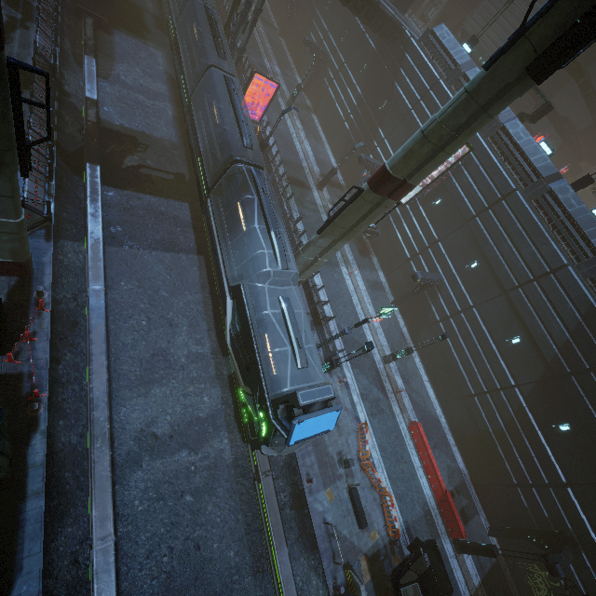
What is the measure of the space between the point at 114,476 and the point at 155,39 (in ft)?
113

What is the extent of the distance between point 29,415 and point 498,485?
90.4 ft

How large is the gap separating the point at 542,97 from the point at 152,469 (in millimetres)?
33835

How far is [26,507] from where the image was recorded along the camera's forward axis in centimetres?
955

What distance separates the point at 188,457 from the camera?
13672 mm

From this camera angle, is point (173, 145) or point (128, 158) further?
point (173, 145)

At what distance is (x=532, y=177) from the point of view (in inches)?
789

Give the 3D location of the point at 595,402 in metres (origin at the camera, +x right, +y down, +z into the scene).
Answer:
(17.16, 6.04, 17.19)

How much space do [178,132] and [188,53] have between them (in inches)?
258

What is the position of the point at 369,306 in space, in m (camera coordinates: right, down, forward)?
(6.00, 0.74, 25.08)

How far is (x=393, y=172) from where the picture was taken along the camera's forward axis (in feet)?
41.7

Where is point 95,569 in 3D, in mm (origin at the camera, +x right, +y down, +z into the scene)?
(-6818, 9138, 10031)

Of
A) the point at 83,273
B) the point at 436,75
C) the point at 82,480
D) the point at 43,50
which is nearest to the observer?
the point at 82,480

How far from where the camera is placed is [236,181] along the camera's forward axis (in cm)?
1648

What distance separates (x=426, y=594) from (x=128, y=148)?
29482 millimetres

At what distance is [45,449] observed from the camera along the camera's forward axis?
1039 centimetres

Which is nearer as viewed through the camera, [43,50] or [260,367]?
[260,367]

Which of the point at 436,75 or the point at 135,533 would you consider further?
the point at 436,75

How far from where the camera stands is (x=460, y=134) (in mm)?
11727

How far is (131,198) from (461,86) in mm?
26102

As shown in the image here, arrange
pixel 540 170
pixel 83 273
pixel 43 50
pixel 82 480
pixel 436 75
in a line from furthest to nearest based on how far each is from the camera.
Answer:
pixel 436 75
pixel 540 170
pixel 43 50
pixel 83 273
pixel 82 480

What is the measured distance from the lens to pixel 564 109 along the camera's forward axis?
31.9m

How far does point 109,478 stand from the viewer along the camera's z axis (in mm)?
11266
